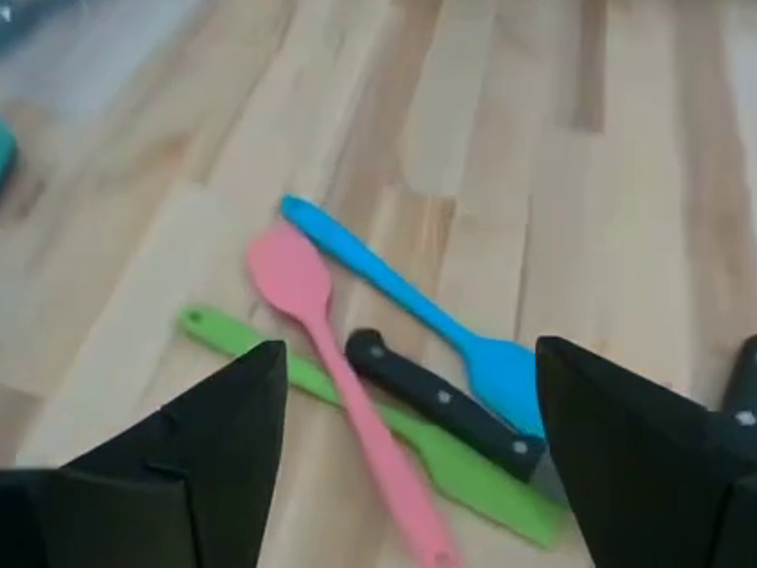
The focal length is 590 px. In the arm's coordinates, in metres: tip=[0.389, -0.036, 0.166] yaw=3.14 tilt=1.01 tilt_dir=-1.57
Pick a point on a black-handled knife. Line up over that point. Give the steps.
Black-handled knife: at (444, 406)
Where the gripper would land: (392, 564)
Offset right in the image ~ 0.026 m
Offset up in the image ~ 0.065 m
Image right, in the arm's axes = (cos(yaw), sin(yaw)) = (cos(3.14), sin(3.14)) = (-1.000, 0.002)
Image up, in the arm's axes = (-sin(yaw), cos(yaw)) = (-0.002, -1.000)
Move = offset right * image right + offset up * image up = 0.026 * (-1.000, 0.002) + 0.065 * (-0.002, -1.000) = (-0.026, -0.065) m
Goal = tip + move = (0.389, -0.036) + (-0.026, -0.065) = (0.363, -0.101) m
Distance to move = sqrt((-0.026)**2 + (-0.065)**2) = 0.070 m
Already lined up (within 0.02 m)? 0.070 >= 0.02, so no
